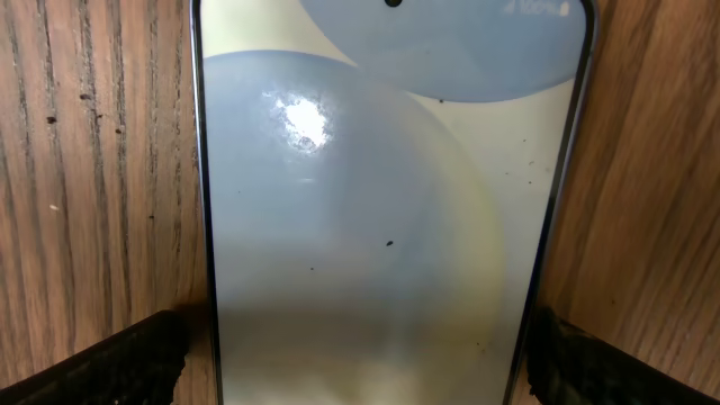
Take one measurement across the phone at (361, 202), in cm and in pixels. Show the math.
True span ≈ 7.9 cm
Edges: (204, 202), (555, 202)
Span in the image = 555 - 204 = 351 px
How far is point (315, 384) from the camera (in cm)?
9.5
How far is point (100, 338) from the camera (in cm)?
9.8
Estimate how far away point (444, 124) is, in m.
0.073
